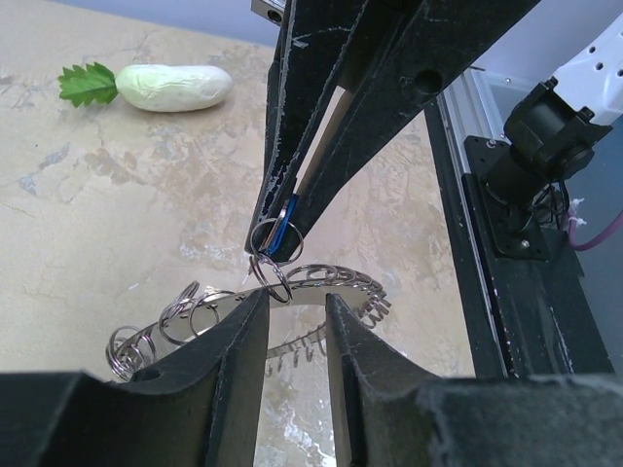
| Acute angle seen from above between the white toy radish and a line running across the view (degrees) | 14° |
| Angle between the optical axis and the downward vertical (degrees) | 35° |
